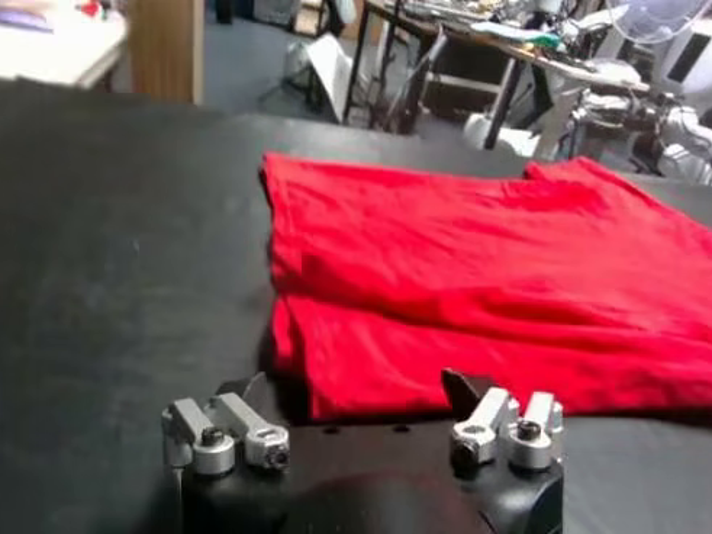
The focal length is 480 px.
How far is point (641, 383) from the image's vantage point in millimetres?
281

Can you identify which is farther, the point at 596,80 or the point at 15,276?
the point at 596,80

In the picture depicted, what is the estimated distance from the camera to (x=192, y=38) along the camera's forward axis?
869mm

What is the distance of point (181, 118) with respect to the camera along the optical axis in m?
0.496

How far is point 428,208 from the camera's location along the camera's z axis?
43.2 cm

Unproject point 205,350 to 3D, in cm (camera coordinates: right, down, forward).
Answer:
(-7.7, 4.3, 24.0)

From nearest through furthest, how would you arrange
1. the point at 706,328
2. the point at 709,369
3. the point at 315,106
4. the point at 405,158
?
the point at 709,369 → the point at 706,328 → the point at 405,158 → the point at 315,106

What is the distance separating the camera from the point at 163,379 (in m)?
0.218

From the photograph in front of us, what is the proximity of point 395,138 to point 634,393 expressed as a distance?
403 millimetres

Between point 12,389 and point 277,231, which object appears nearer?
point 12,389

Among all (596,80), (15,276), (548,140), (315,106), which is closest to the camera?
(15,276)

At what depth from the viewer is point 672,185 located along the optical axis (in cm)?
68.5

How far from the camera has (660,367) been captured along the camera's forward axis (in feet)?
0.937

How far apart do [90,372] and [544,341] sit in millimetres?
250

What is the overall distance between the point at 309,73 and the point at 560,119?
207.4 cm

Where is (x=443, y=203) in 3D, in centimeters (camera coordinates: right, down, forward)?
(8.0, -5.8, 44.6)

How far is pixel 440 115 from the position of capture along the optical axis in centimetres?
378.4

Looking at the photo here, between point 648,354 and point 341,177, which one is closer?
point 648,354

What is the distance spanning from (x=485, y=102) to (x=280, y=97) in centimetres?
167.8

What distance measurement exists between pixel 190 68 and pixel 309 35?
16.473 ft

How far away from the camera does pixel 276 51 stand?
446.9 cm

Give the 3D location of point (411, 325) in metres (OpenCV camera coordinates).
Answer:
(0.032, 0.035, 0.286)

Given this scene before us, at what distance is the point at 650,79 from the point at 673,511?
2.117 m
